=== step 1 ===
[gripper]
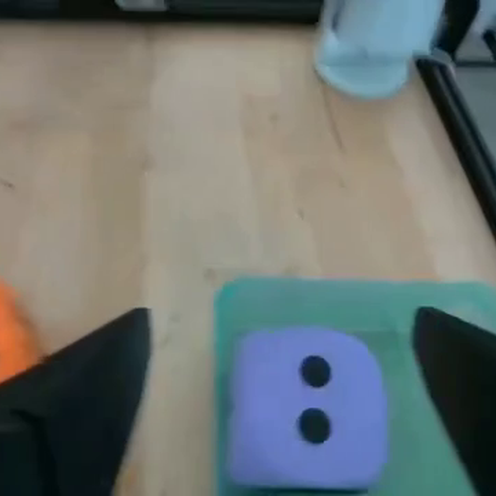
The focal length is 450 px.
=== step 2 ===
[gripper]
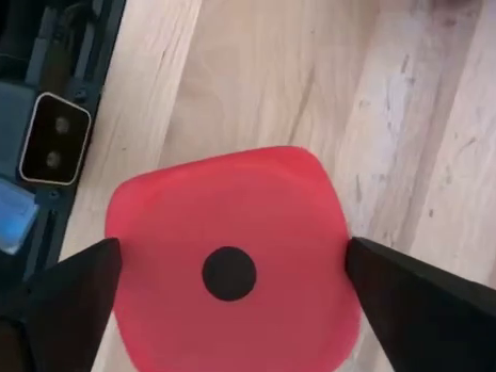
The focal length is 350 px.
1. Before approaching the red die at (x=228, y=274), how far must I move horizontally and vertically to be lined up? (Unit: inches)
left 0.1 in, down 0.2 in
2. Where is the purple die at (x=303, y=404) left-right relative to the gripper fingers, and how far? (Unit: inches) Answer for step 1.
right 0.8 in
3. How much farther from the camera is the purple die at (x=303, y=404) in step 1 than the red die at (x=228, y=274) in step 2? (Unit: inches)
4.6 in
